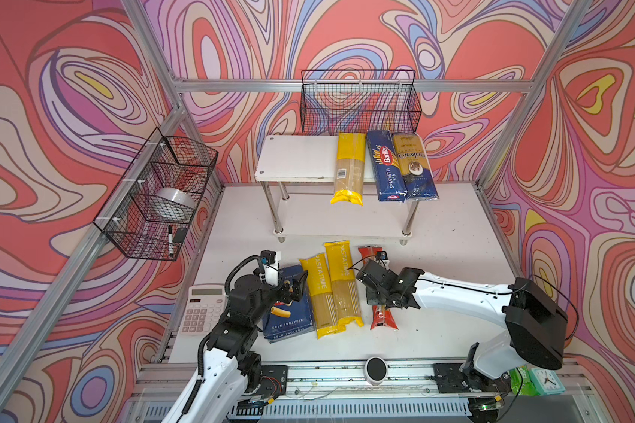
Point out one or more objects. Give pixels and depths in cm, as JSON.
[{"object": "blue clear spaghetti bag", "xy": [420, 185], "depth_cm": 70.6}, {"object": "blue Barilla spaghetti box", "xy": [391, 186], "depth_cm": 69.0}, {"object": "yellow spaghetti bag barcode", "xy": [349, 183], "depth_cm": 70.9}, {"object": "white two-tier shelf", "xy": [300, 206], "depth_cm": 110.8}, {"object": "round black white sensor", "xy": [376, 368], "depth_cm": 72.4}]
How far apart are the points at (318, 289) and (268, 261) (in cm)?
28.4
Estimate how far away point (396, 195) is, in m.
0.687
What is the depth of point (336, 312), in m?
0.847
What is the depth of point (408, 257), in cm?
100.7
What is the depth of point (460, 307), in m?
0.520
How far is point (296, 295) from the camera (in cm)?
71.6
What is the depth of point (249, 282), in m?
0.608
